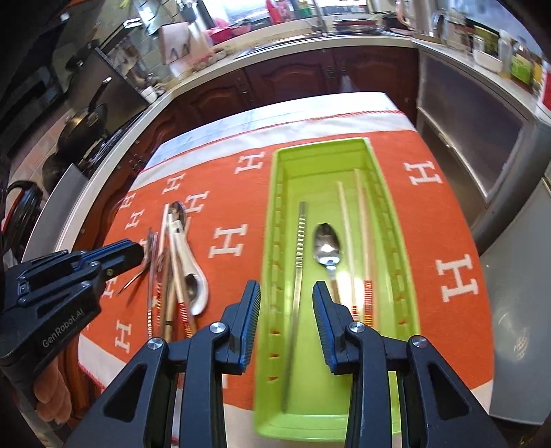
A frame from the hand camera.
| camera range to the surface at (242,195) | 29.7 cm. |
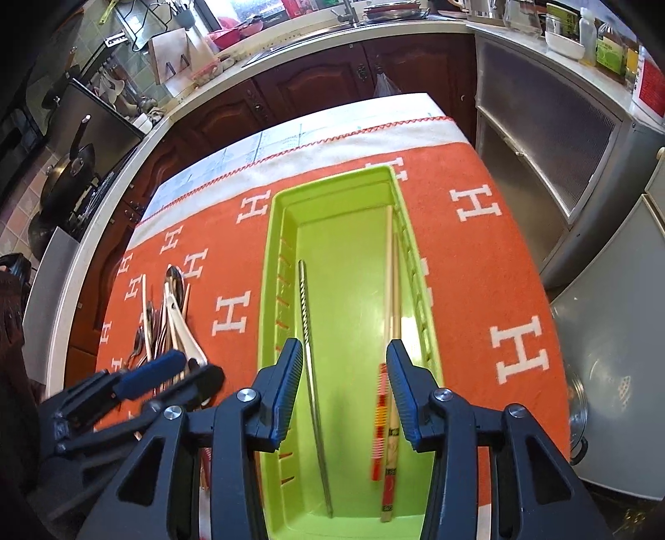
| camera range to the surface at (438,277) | 20.4 cm. |
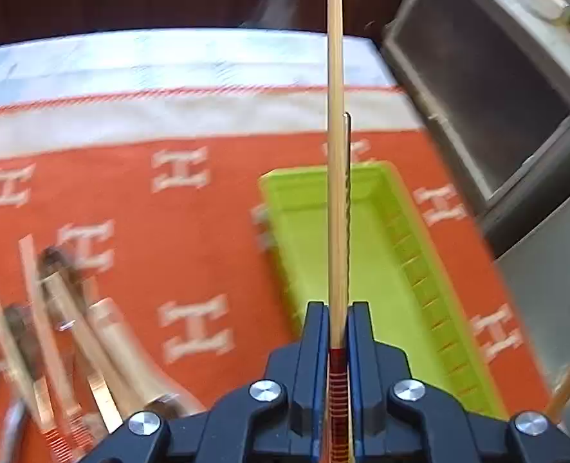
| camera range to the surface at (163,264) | 30.8 cm. |
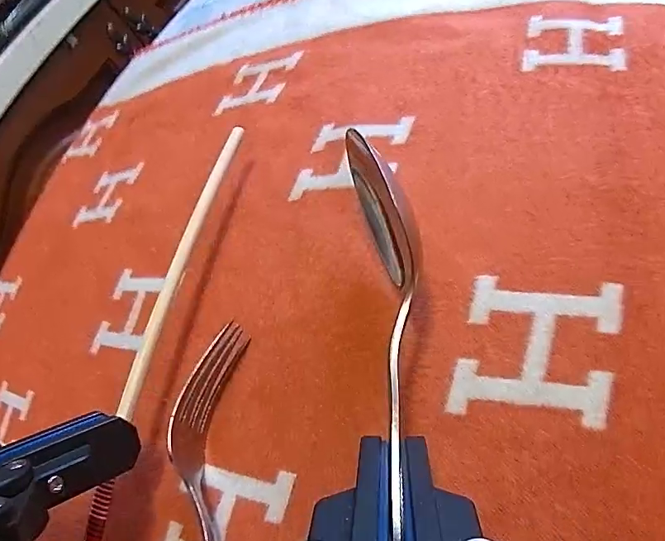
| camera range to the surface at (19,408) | 23.7 cm. |
